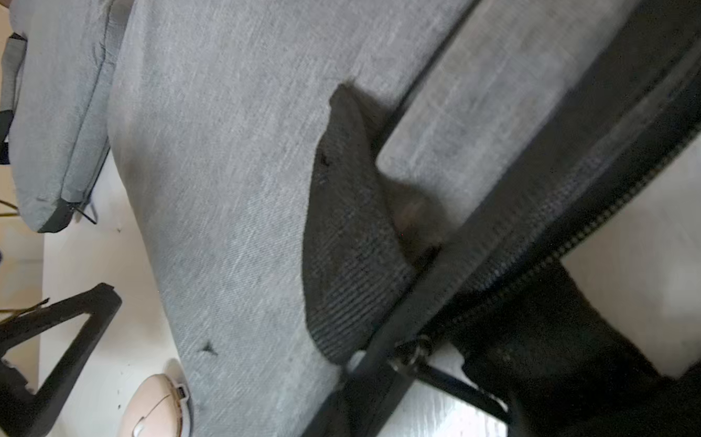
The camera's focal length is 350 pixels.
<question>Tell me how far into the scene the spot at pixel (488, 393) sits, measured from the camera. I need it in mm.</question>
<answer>~91 millimetres</answer>
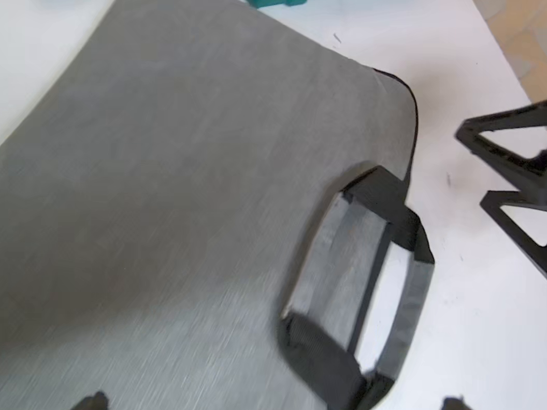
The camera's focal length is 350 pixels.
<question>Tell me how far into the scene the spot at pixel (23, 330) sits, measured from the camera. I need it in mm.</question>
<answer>~220 millimetres</answer>
